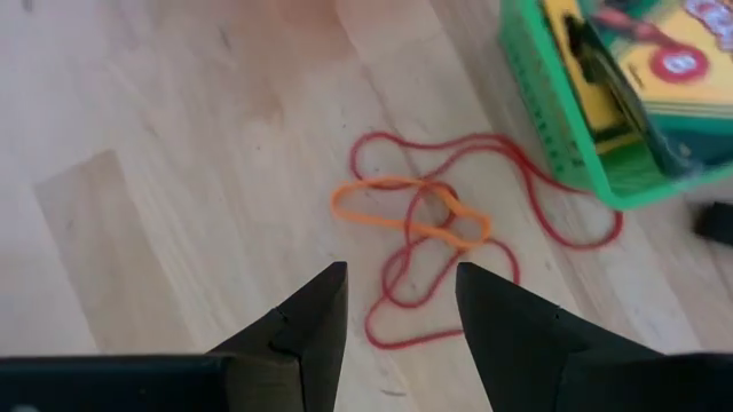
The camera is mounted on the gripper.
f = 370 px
does the tool need to go right to center on the green basket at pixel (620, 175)
(Y/N)
Y.
For the gripper to line up with the green basket, what vertical move in the end effector's frame is needed? Roughly is fine.
Up by 21 mm.
how far ahead along the gripper direction is the green basket
Roughly is fine.
Roughly 36 mm.
